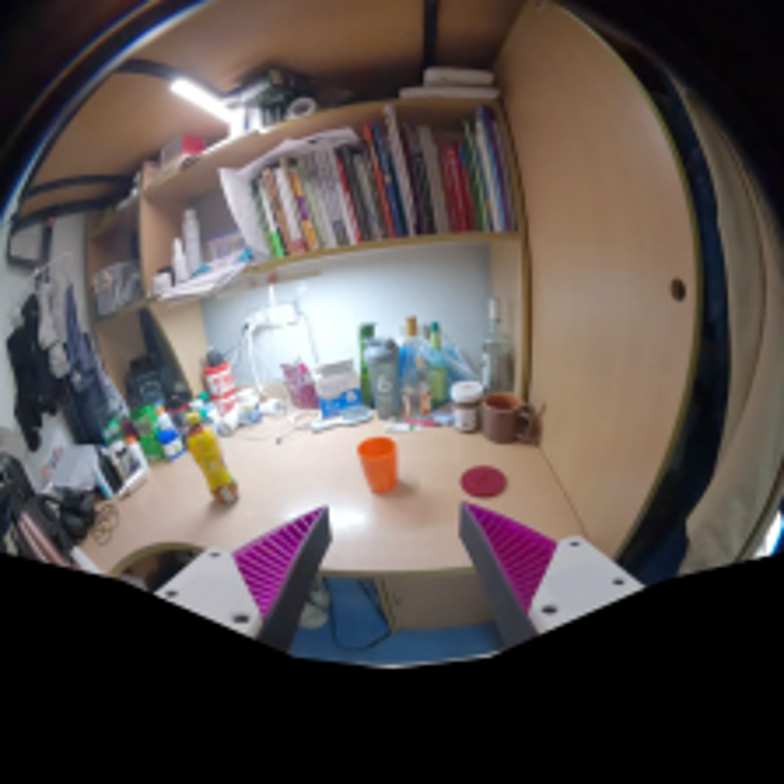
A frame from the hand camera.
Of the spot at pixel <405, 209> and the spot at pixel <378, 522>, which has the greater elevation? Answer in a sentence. The one that's higher is the spot at pixel <405, 209>.
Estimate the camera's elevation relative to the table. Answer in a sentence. The lens's height over the table is 42.1 cm.
